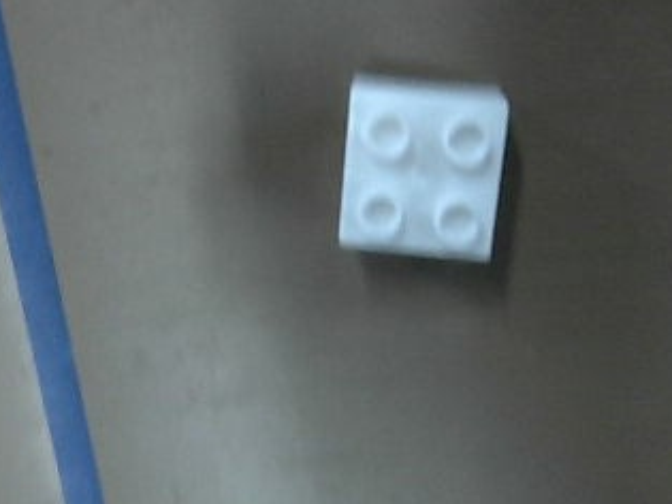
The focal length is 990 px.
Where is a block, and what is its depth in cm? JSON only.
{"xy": [423, 139], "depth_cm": 20.4}
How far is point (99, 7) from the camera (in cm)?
21.5
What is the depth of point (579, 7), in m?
0.209
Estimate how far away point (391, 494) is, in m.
0.249
